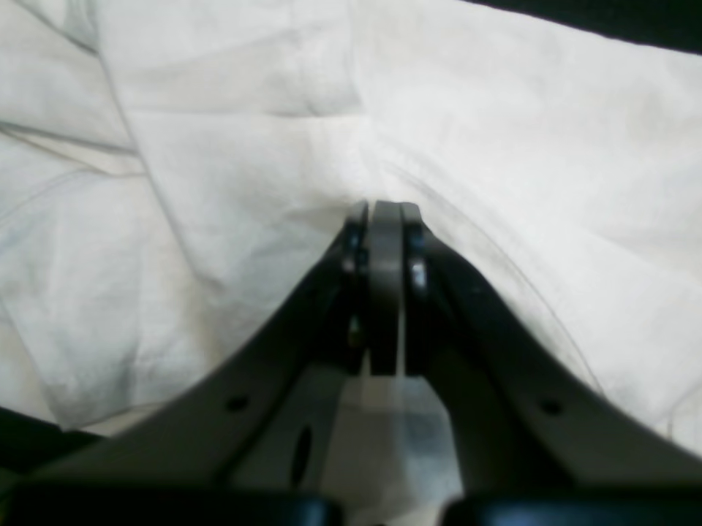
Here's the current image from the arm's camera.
How far back from the lens is the T-shirt seen at (582, 182) (centimetres)? Roughly is fine. Digits only.
Answer:
13
I'd like the distance from the camera to pixel (328, 370). Answer in centimetres. Roughly is fine. Digits only.
Answer:
8
Tell me how far into the scene pixel (93, 89) sits, measured from the camera. Answer in centimetres. Roughly is fine. Digits only.
Answer:
14
What distance separates pixel (353, 146) from the camera (centimetres)? Roughly is fine. Digits only.
Answer:
12
What is the depth value of pixel (147, 161) (centimetres)? Roughly is fine. Digits only.
Answer:
13
